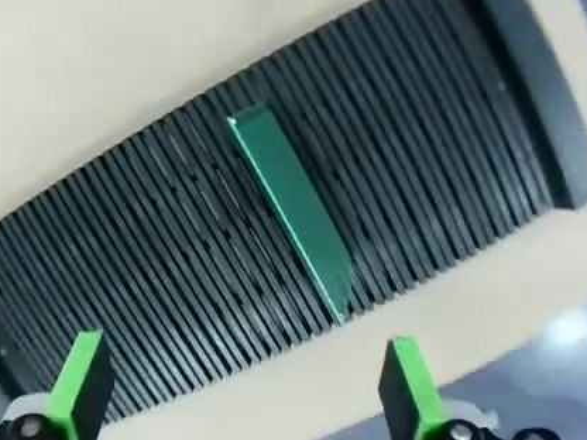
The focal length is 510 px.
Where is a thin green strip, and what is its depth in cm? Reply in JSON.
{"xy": [291, 210], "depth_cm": 26.3}
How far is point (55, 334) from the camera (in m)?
0.35
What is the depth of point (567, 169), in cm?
27.7
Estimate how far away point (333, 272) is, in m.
0.28
